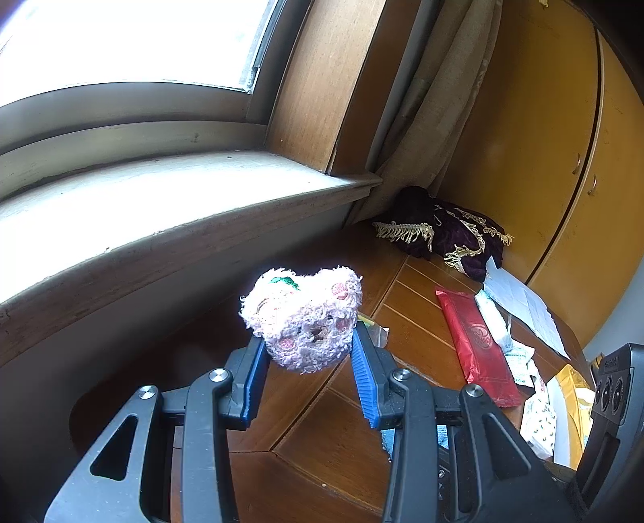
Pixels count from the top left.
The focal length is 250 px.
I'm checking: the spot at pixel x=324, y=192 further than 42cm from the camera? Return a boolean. false
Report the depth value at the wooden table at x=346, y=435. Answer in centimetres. approx. 13.0cm
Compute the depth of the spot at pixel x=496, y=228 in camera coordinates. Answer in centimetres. approx. 49.1cm
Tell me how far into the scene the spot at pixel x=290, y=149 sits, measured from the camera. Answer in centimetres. approx. 26.0cm
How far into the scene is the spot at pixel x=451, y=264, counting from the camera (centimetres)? approx. 41.4cm
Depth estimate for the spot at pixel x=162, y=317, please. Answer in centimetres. approx. 14.8cm
